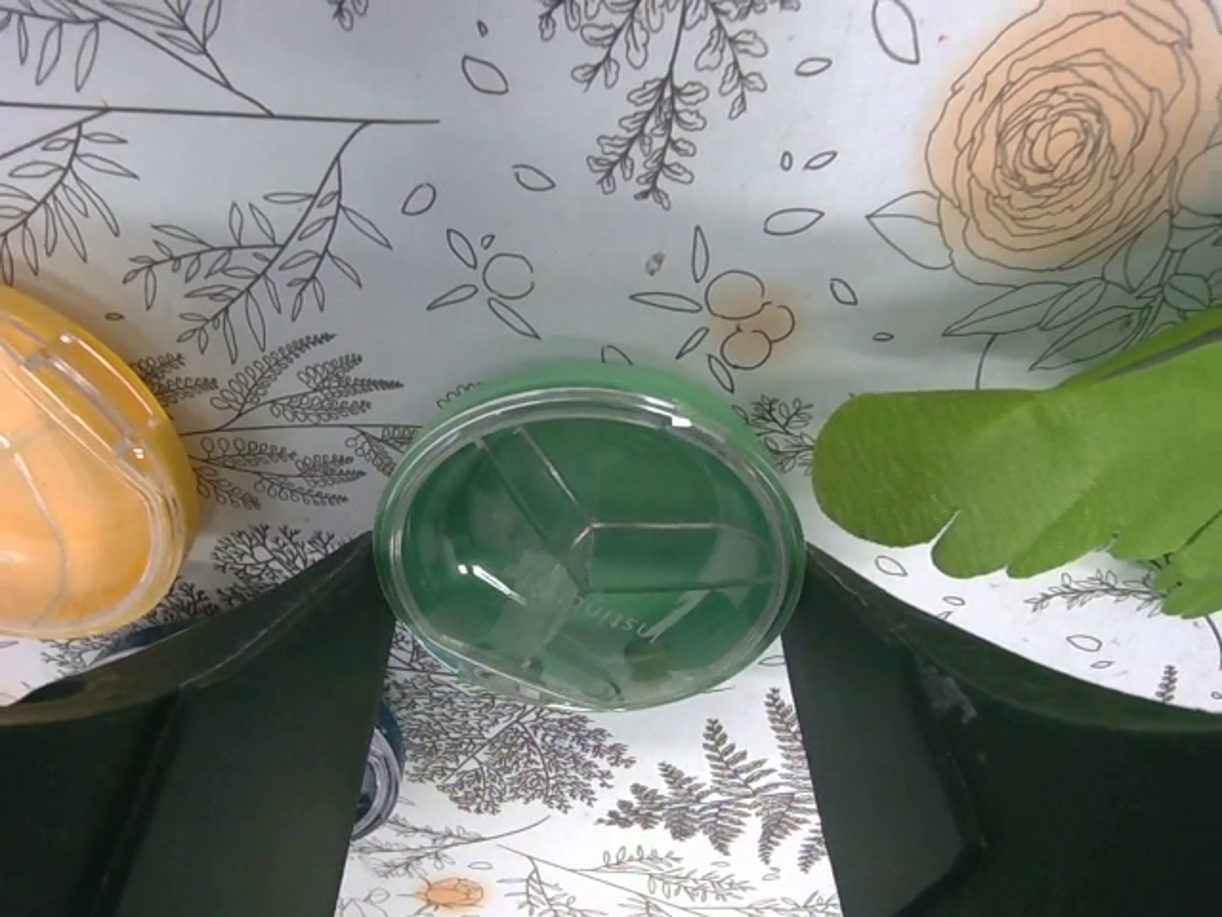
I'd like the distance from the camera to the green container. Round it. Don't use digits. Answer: Fourteen centimetres.
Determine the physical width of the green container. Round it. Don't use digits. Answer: Seven centimetres.
